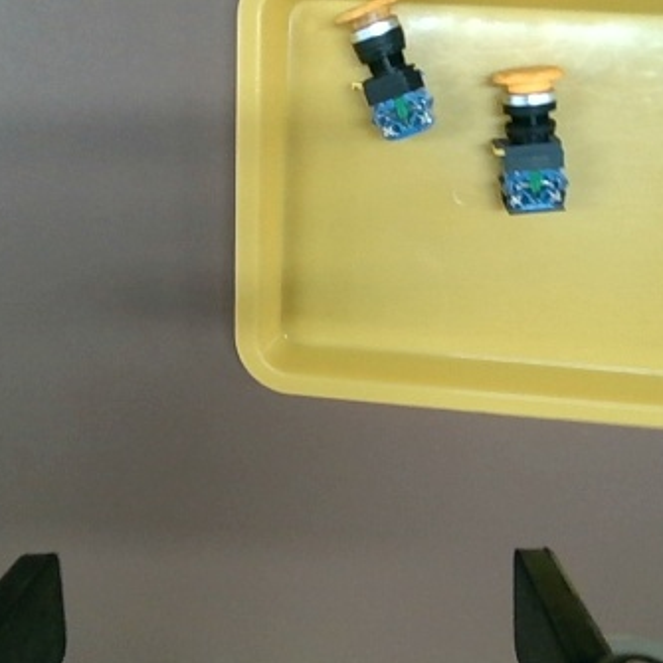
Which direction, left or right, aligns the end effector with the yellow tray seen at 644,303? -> Right
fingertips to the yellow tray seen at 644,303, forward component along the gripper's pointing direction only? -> 31.0 cm
